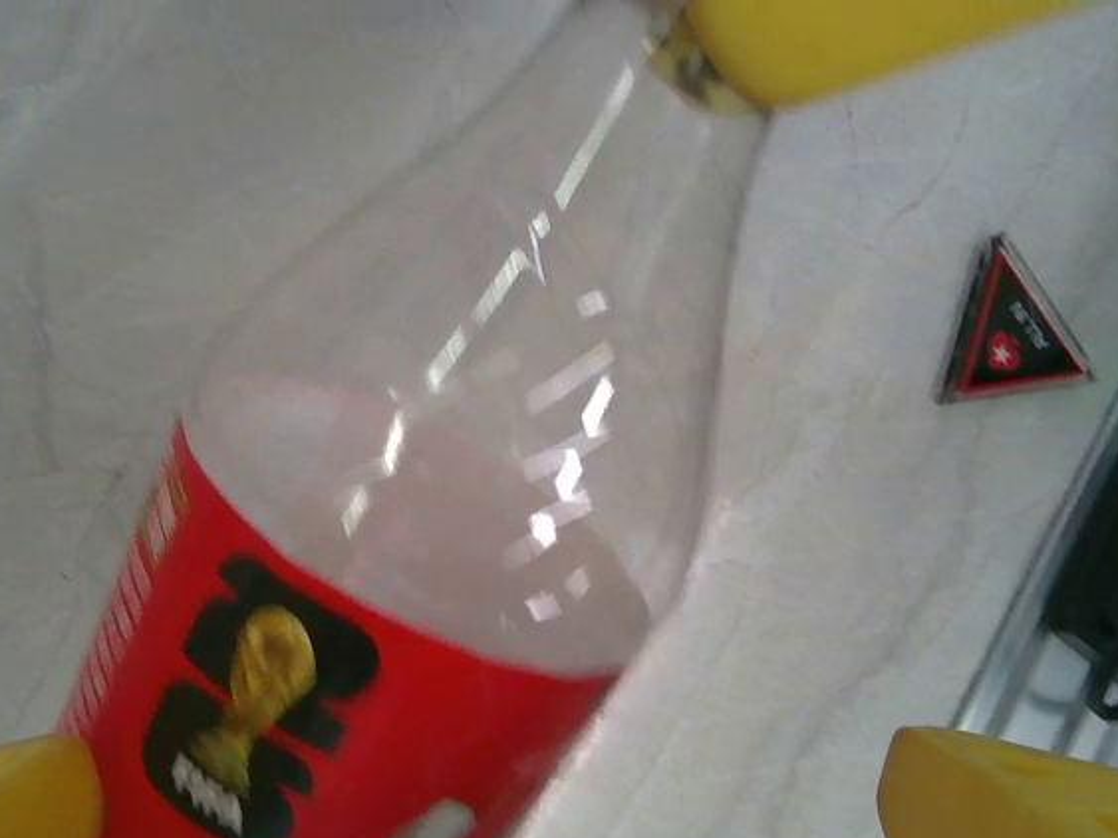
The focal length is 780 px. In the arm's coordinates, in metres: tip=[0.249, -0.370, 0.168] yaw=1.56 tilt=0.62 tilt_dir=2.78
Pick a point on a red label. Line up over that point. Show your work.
Red label: at (316, 755)
Where the gripper would land: (366, 654)
Offset right in the image ~ -0.020 m
Offset up in the image ~ 0.006 m (measured in the arm's xy plane; from this camera angle, the point appears below the landing spot)
Image right, in the arm's axes = (cos(yaw), sin(yaw)) = (cos(1.56), sin(1.56)) = (0.011, 1.000)
Image up, in the arm's axes = (-sin(yaw), cos(yaw)) = (-1.000, 0.011)
Move = offset right * image right + offset up * image up = -0.020 * (0.011, 1.000) + 0.006 * (-1.000, 0.011) = (-0.006, -0.020) m
New position = tip + move = (0.249, -0.370) + (-0.006, -0.020) = (0.243, -0.390) m
Length of the move = sqrt((-0.006)**2 + (-0.020)**2) = 0.021 m
Already lined up (within 0.02 m)? 0.021 >= 0.02, so no
